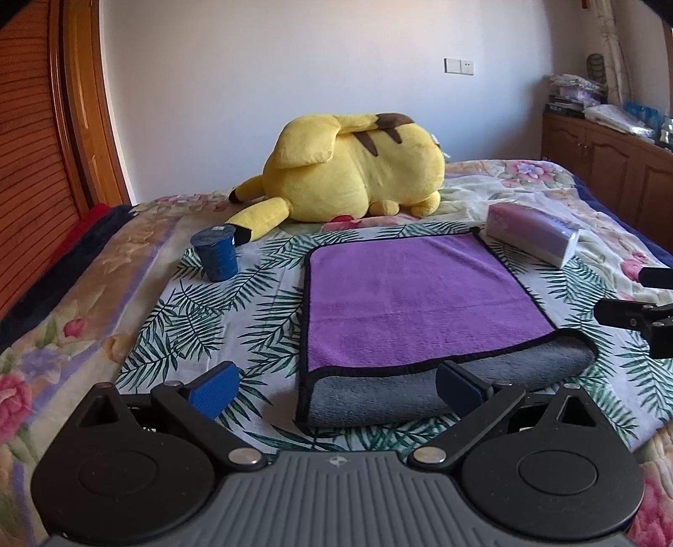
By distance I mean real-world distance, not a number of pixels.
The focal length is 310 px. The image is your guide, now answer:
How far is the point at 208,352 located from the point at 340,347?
0.474 ft

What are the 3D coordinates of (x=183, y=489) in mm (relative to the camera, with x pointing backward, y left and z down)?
(-45, 30, 38)

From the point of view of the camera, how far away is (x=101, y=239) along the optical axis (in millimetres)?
562

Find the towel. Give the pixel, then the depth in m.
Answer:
(403, 290), 0.379 m

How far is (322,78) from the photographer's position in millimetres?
1293

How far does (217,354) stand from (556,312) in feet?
1.327

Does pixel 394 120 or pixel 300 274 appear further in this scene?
pixel 394 120

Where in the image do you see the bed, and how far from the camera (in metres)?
(105, 269), 0.473 metres

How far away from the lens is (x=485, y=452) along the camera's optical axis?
2.27 inches

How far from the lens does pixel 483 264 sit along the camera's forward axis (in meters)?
0.411

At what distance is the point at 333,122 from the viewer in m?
0.560

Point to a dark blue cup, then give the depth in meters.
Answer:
(215, 252), 0.406 meters

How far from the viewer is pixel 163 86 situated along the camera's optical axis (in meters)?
1.197

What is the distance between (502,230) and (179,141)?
1632 mm

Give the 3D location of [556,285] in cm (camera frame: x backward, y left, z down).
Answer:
(-37.0, -30.9, -0.9)

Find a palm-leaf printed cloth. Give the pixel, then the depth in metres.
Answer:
[197,319], 0.368 metres

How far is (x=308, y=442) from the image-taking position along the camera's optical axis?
22.8 centimetres

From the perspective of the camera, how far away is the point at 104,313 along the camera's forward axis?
390mm

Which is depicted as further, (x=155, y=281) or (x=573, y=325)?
(x=155, y=281)

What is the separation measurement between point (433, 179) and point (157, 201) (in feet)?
2.515

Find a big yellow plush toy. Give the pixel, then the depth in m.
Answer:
(358, 168), 0.589 m

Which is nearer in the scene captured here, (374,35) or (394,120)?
(394,120)
